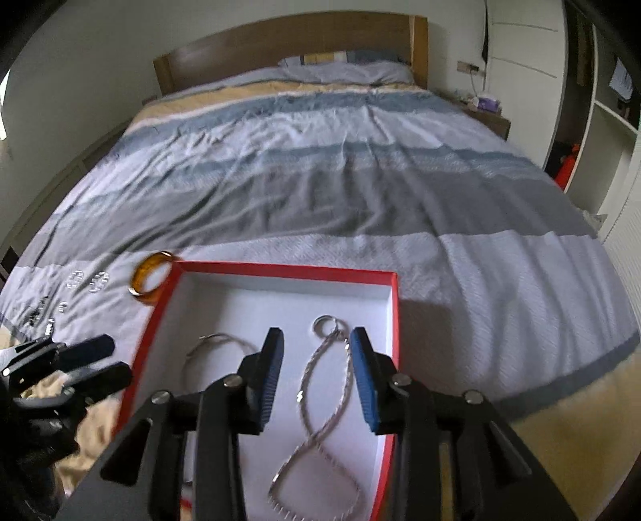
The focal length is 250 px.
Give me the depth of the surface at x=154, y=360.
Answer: 6.9 in
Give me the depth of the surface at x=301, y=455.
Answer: 5.5 in
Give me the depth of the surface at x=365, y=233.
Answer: 10.0 in
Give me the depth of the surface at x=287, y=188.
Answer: 13.1 in
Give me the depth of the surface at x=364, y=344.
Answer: 4.0 in
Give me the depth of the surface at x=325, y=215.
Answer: 11.1 in
